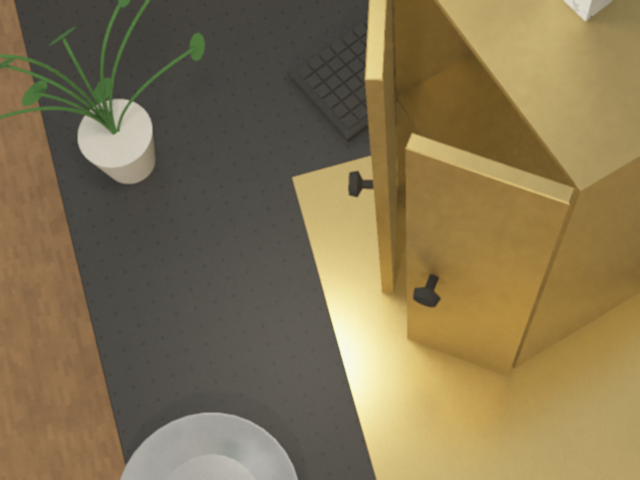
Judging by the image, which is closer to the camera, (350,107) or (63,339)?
(350,107)

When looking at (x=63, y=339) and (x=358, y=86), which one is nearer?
(x=358, y=86)

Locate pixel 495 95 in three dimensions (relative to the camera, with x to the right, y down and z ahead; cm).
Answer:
(18.1, -14.9, 114.9)

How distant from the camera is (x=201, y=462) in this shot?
1.32 m

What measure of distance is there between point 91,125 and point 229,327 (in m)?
0.31

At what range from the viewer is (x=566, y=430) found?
4.276ft

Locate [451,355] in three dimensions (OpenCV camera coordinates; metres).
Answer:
(0.158, 0.139, 1.340)

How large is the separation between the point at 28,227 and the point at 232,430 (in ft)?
3.67

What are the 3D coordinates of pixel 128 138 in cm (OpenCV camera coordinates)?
(-23.8, -12.6, 138.5)

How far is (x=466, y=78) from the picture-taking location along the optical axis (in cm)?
115.8

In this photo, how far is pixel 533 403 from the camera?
1.32 metres

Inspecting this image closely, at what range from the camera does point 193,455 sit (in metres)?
1.32

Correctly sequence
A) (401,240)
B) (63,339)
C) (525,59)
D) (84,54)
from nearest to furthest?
1. (525,59)
2. (401,240)
3. (84,54)
4. (63,339)

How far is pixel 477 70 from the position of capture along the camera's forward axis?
1.16 m

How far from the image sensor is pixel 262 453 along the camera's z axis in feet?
4.30

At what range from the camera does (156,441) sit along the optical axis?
1319 mm

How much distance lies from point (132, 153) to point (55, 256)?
94.7 cm

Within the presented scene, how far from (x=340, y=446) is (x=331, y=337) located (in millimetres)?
134

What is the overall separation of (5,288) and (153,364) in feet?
3.21

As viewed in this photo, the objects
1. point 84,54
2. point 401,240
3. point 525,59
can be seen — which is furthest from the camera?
point 84,54

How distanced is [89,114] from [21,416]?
3.309ft

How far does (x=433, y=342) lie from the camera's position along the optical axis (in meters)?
1.32
